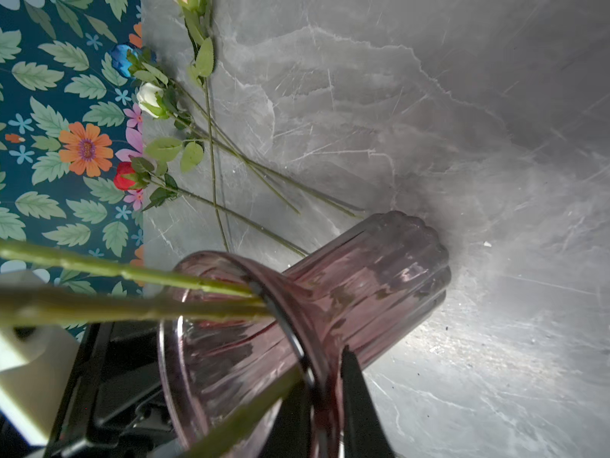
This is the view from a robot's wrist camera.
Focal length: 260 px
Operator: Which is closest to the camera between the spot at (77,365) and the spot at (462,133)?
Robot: The spot at (77,365) is nearer.
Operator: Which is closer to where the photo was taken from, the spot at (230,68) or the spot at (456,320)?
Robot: The spot at (456,320) sits closer.
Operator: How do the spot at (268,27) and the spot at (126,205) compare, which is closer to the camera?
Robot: The spot at (268,27).
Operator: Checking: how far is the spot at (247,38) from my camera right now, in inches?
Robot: Roughly 15.5 inches.
